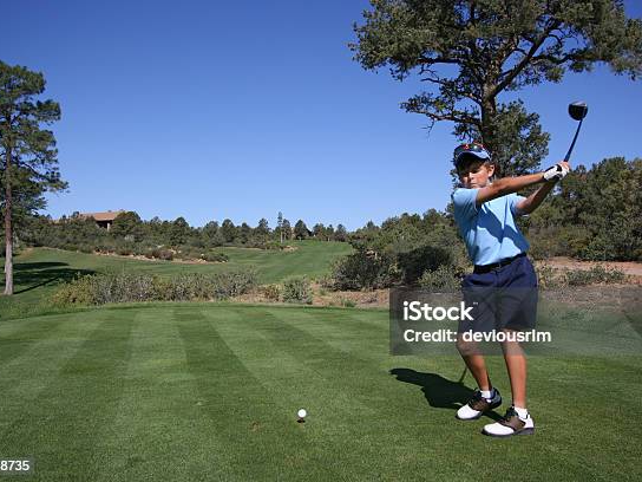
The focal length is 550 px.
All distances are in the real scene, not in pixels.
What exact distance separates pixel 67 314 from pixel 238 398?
9.28 meters

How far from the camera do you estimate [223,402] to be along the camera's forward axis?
16.1ft

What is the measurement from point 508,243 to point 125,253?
55.3m

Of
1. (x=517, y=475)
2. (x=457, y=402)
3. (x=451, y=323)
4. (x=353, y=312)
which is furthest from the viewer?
(x=353, y=312)

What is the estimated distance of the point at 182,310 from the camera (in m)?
13.1

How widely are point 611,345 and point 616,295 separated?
19.0ft

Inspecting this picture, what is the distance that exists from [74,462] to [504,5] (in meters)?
16.0

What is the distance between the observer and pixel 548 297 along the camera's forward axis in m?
12.8

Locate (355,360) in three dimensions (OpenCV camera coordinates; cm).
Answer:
(42, 144, 666)

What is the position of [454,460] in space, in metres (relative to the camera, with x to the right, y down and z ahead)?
(0.86, 1.40, 3.54)

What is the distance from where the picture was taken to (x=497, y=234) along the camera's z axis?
4.37 m

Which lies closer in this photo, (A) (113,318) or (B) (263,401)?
(B) (263,401)

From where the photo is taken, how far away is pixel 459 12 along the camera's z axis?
16942 mm

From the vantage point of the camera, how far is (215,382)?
18.6 ft

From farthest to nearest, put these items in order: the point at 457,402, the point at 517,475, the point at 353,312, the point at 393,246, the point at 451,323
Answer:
the point at 393,246 → the point at 353,312 → the point at 451,323 → the point at 457,402 → the point at 517,475

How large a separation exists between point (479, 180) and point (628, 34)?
46.9 ft

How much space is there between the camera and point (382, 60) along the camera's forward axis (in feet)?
55.7

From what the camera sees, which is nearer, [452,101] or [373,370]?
[373,370]

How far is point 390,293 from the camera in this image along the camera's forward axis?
1950cm

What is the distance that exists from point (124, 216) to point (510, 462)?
74823 mm

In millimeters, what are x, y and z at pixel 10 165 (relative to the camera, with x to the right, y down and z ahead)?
(-16986, -4092, 30376)

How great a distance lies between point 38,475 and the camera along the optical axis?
11.3ft

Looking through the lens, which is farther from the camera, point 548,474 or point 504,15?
point 504,15
